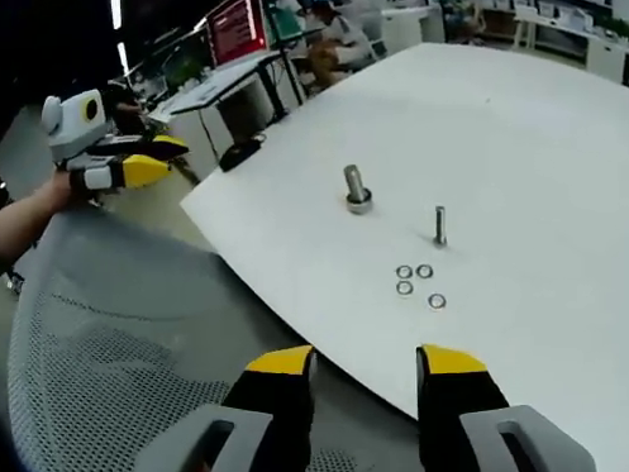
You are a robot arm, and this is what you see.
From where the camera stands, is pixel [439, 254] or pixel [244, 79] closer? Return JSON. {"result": "pixel [439, 254]"}
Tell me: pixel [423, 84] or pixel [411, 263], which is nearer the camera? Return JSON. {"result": "pixel [411, 263]"}
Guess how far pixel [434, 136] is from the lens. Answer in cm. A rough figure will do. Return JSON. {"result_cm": 43}
